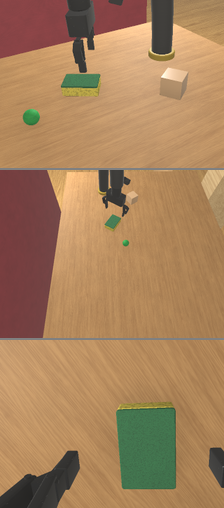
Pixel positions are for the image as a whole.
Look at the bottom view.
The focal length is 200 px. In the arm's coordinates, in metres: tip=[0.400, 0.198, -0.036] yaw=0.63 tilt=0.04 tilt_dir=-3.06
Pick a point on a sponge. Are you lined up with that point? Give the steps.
Sponge: pixel (147, 445)
Spot straight below the gripper: (144, 431)
Offset right in the image ≈ 0.003 m
Offset up in the image ≈ -0.018 m
Image right, in the arm's axes = (cos(yaw), sin(yaw)) = (cos(0.63), sin(0.63)) = (0.808, 0.589)
Image up, in the arm's axes = (-sin(yaw), cos(yaw)) = (-0.589, 0.808)
Move = offset right × image right + offset up × image up = 0.003 × (0.808, 0.589) + (-0.018) × (-0.589, 0.808) = (0.013, -0.013) m
Target = tip + move = (0.400, 0.198) + (0.013, -0.013) = (0.413, 0.185) m
Length of the move = √(0.013² + (-0.013)²) = 0.018 m
Lined up (within 0.02 m)? 0.018 < 0.02, so yes
